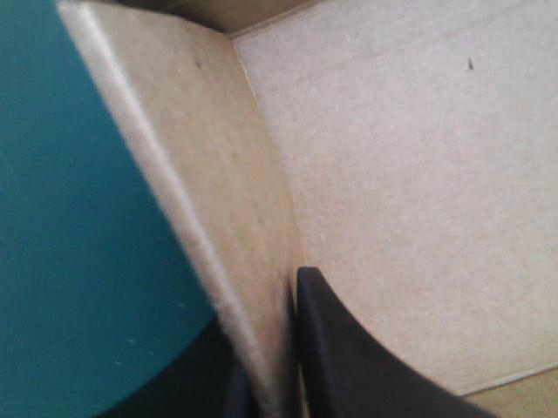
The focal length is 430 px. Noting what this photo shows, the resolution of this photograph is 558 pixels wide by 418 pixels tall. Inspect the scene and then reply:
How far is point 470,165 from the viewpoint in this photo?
158 millimetres

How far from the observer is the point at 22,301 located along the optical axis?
0.18 metres

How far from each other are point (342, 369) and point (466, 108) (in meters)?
0.12

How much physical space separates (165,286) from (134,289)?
0.01 metres

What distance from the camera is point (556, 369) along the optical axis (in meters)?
0.18

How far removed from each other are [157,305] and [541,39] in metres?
0.17

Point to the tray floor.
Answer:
[409, 192]

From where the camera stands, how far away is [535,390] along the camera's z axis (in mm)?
183

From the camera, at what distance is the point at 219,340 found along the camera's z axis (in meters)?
0.08

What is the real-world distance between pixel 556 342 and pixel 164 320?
16.2 cm

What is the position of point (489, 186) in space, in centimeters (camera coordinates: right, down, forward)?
(7.8, 0.0, 15.9)

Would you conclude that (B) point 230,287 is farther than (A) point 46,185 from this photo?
No

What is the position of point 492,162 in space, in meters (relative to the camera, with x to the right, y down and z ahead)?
(0.078, -0.009, 0.157)

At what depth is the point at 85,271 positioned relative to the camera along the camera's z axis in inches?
7.07

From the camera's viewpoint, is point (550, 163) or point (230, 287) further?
point (550, 163)

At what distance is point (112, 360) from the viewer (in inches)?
7.51

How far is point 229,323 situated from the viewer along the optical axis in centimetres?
7.8
